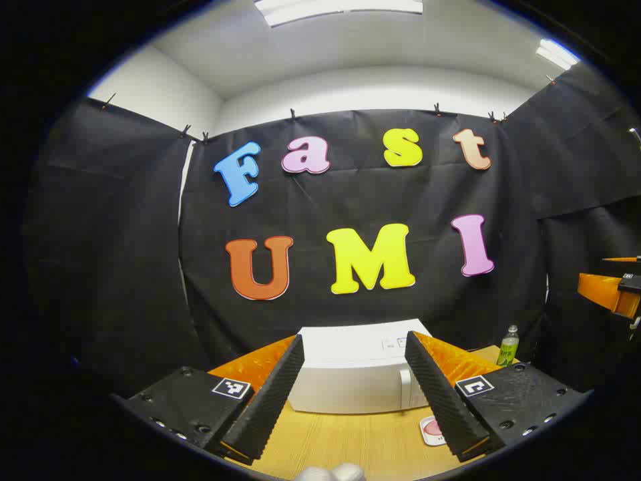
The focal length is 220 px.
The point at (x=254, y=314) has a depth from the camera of 31 inches.
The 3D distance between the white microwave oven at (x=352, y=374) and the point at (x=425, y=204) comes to 29 inches.
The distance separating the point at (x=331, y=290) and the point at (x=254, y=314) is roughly 14 inches.
